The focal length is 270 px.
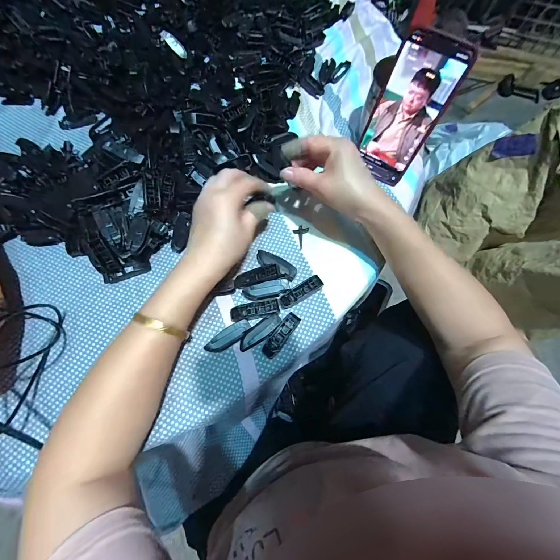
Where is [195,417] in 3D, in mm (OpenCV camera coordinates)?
(-90, 146, 284)

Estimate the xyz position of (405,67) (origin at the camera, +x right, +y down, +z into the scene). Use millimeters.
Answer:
(140, -238, 300)

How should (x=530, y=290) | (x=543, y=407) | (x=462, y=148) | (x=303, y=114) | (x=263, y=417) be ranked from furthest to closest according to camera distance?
(x=462, y=148) > (x=530, y=290) > (x=263, y=417) > (x=303, y=114) > (x=543, y=407)

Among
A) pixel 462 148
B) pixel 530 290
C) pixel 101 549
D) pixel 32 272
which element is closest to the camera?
pixel 101 549

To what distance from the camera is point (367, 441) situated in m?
0.349

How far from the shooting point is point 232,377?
11.70 inches

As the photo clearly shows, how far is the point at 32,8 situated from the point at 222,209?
1.921 ft

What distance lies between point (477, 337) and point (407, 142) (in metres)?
0.251

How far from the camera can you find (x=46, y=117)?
1.396 feet

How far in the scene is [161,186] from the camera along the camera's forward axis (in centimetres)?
32.9

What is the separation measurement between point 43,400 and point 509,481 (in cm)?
43.2

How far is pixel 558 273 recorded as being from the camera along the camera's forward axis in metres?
0.683

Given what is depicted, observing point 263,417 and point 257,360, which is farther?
point 263,417

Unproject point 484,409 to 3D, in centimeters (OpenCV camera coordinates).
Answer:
(18.6, 11.8, 24.4)

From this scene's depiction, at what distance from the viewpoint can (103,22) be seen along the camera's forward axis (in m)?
0.512

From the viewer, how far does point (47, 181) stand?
354 millimetres

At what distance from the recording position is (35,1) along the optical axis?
0.476 meters

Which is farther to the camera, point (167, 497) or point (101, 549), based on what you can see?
point (167, 497)

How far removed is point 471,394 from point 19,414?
1.501 ft

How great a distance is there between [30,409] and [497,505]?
1.414 feet

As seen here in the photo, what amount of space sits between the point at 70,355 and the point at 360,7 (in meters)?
0.785

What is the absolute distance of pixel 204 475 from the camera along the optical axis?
0.433 m

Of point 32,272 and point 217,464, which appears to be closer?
point 32,272
